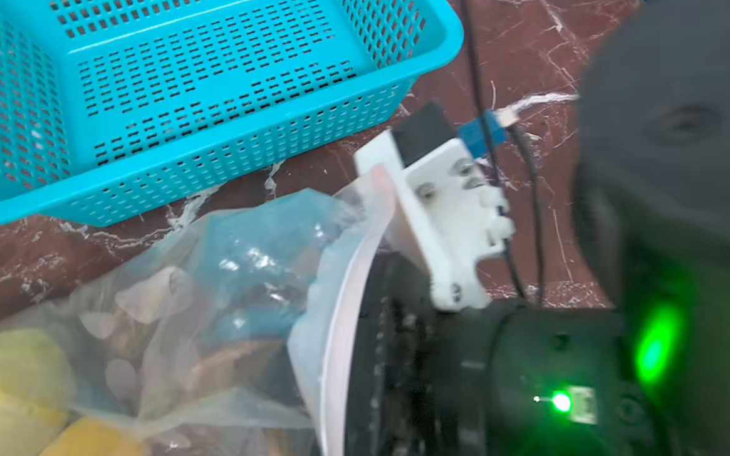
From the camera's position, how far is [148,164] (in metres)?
0.25

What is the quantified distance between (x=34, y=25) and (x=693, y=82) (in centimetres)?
48.8

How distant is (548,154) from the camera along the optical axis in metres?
0.40

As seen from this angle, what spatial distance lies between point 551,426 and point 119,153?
1.265 feet

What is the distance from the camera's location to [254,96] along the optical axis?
1.302 ft

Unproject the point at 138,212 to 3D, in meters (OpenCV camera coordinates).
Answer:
(-0.191, -0.013, 0.340)

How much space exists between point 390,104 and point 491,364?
27.4 cm

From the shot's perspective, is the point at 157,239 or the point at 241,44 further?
the point at 241,44

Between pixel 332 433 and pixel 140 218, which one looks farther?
pixel 140 218

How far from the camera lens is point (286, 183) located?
37.1 cm

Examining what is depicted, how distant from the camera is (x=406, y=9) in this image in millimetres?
344

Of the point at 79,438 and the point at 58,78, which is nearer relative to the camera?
the point at 79,438

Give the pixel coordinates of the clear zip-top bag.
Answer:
(233, 280)

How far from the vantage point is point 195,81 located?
0.40m

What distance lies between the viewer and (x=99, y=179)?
0.797 feet

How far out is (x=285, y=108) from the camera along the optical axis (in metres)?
0.27

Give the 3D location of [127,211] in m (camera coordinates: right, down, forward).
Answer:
(-0.191, -0.013, 0.325)

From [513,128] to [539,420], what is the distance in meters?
0.34
